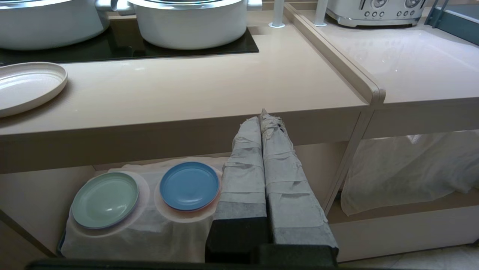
Operator: For a narrow frame that holds only half the photo, right or left, which half should go in so the mint-green plate located at x=105, y=200 is included?
Robot: left
Operator: Is the right half of the image free of the mint-green plate located at x=105, y=200?
Robot: yes
